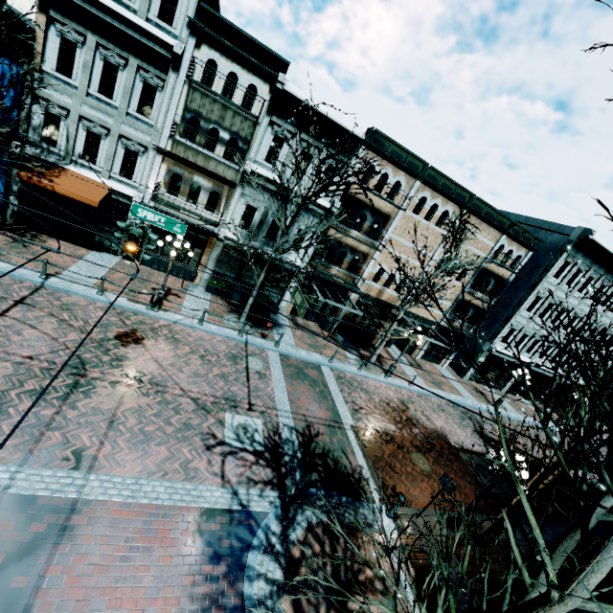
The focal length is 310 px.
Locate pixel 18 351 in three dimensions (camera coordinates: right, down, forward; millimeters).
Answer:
(-8562, 1353, 9117)

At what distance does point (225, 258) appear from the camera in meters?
17.9

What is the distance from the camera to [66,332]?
1060cm

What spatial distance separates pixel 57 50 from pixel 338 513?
20.8 metres

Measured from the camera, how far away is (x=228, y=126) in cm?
1518

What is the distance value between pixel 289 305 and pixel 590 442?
57.6ft

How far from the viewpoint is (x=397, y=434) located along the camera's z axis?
47.2 feet

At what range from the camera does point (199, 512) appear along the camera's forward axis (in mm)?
7543

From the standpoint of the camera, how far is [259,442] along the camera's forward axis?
405 inches

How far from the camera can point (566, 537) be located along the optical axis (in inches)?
158

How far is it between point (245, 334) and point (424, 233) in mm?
13145

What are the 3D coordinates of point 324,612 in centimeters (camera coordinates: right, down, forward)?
(40, 684, 686)

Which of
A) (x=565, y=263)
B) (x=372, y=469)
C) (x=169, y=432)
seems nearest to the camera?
(x=169, y=432)

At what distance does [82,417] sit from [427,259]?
20.0 metres

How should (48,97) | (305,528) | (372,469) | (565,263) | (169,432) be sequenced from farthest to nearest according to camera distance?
(565,263) → (48,97) → (372,469) → (169,432) → (305,528)

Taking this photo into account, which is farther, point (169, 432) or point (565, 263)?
point (565, 263)

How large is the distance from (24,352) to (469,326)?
86.0 feet

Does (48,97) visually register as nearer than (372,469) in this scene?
No

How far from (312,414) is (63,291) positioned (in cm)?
1130

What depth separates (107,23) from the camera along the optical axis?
498 inches

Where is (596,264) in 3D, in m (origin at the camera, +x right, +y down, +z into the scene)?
(21.52, -3.09, 22.77)

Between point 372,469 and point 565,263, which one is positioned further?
point 565,263

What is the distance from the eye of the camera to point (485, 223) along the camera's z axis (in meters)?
20.5
